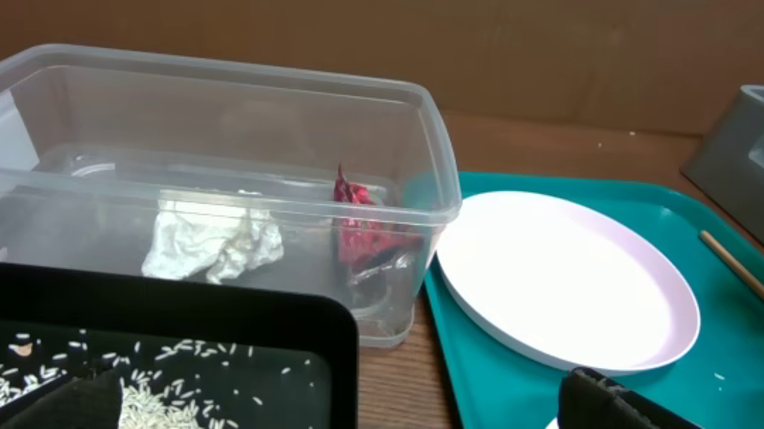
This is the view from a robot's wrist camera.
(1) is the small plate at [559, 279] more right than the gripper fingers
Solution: Yes.
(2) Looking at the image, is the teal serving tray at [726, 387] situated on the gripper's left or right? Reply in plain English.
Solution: Right, that's it.
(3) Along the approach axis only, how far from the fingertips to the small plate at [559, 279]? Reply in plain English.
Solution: 229 millimetres.
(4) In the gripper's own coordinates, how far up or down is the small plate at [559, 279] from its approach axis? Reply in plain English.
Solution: The gripper should go 123 millimetres down.
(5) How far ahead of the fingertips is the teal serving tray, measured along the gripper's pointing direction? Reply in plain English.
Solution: Something like 148 millimetres.
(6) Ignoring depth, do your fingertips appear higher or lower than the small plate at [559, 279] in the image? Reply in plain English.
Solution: In the image, the fingertips appear lower than the small plate at [559, 279].
